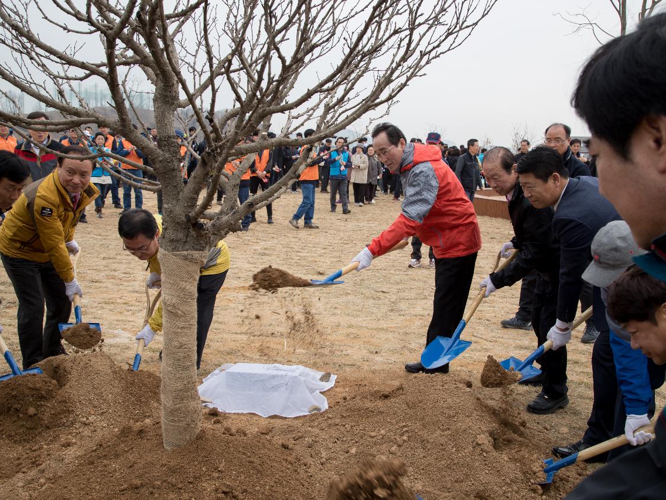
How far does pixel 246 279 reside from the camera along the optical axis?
714 centimetres

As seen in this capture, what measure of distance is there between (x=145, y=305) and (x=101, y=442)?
3238mm

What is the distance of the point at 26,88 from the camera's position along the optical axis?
2.14m

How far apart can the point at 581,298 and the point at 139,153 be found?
351 inches

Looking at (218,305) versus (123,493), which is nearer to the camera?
(123,493)

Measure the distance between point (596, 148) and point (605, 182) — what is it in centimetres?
6

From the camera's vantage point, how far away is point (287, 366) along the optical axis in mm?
4014

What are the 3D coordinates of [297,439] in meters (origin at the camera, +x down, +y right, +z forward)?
(1.12, -0.21, 2.99)

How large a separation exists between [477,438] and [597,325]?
1.05 metres

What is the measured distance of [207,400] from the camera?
12.0ft

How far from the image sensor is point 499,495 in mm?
2549

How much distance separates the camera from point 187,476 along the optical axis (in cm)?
230

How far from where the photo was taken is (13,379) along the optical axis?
10.6 ft

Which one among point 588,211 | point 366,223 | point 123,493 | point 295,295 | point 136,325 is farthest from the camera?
point 366,223

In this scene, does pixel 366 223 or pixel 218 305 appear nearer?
pixel 218 305

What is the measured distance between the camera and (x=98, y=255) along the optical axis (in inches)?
321

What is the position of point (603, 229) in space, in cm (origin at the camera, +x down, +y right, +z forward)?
(-11, 151, 283)

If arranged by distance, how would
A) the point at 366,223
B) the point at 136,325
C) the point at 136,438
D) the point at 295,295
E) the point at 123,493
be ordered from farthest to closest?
the point at 366,223
the point at 295,295
the point at 136,325
the point at 136,438
the point at 123,493

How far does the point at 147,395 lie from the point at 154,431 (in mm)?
722

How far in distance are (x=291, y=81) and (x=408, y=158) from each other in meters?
1.59

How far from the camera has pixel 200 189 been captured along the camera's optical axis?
2211 mm

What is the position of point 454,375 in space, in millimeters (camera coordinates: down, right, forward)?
(1049, 1020, 4239)

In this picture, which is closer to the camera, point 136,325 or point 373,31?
point 373,31
